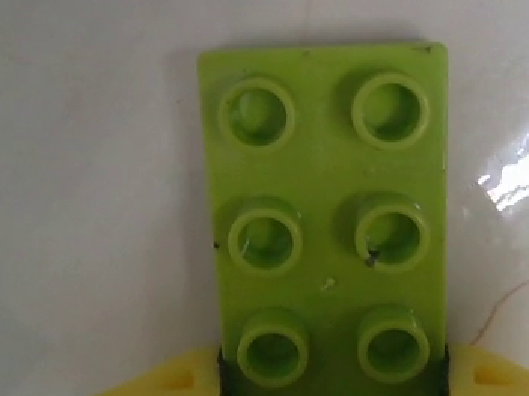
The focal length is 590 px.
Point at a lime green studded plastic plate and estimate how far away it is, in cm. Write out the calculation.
Pixel: (324, 136)
Edges: (215, 267), (443, 261)
Size in the image = √((443 − 215)² + (267 − 261)²) = 228 px
True size ≈ 3.1 cm
Depth = focal length × true size / size in the image = 590 × 3.1 / 228 = 8.0 cm
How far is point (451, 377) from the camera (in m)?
0.079
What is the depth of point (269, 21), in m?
0.082
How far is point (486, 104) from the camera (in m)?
0.085
